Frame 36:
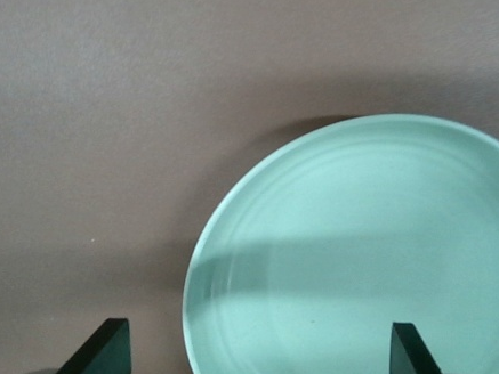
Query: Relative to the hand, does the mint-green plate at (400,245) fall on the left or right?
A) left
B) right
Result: B
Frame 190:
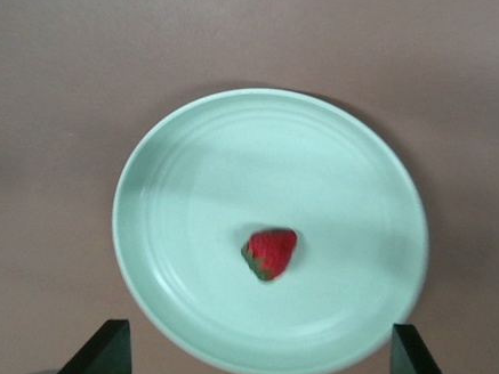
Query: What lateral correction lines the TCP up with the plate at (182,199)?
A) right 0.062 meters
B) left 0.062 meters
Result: B
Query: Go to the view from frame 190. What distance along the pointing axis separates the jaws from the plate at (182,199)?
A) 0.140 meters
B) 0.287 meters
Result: A
